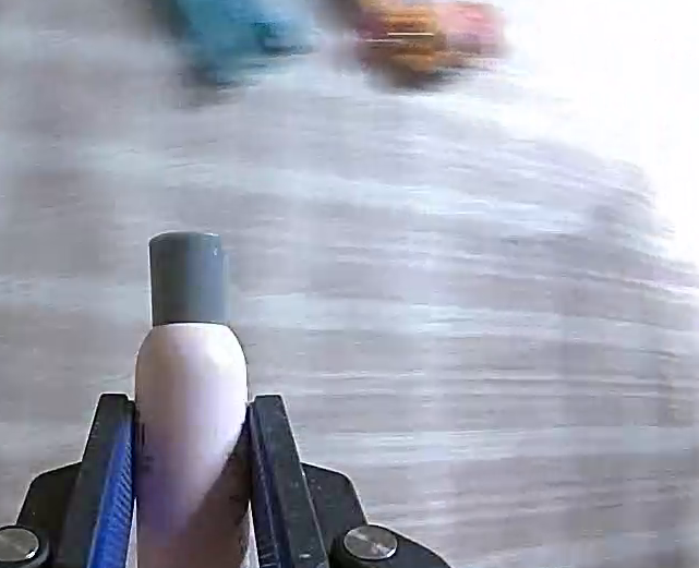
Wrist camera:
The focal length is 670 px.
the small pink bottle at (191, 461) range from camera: 4.0 inches
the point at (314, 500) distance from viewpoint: 3.7 inches
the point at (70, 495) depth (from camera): 3.4 inches
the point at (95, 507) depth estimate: 3.2 inches
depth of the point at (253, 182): 6.6 inches
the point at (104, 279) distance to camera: 5.8 inches
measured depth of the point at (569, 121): 9.0 inches
